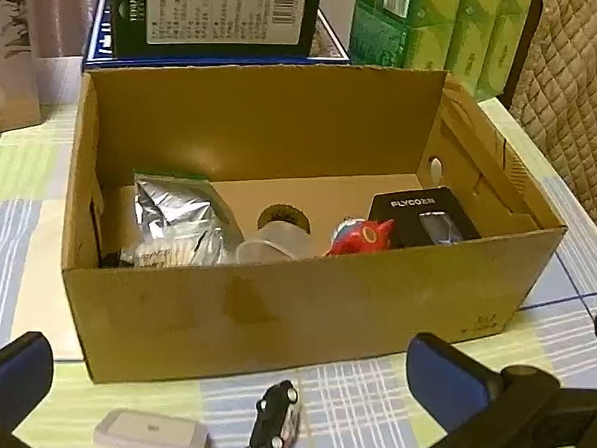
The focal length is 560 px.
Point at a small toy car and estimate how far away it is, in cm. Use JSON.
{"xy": [272, 425], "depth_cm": 33.8}
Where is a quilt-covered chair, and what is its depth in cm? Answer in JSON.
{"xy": [596, 82], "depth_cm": 77.5}
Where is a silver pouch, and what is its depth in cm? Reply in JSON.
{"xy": [172, 209], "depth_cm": 45.0}
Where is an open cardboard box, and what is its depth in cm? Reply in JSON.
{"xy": [306, 321], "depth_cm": 34.8}
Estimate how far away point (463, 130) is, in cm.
46.1
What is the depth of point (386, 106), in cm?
49.9
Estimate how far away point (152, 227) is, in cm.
45.4
